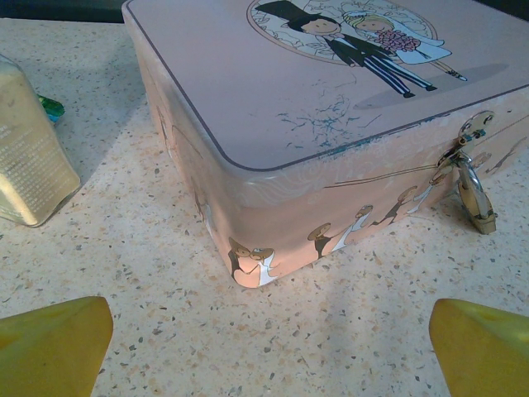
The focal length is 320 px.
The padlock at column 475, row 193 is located fifteen centimetres from the end effector's fingertips.
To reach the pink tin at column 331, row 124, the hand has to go right.
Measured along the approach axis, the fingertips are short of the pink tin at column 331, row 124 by six centimetres.
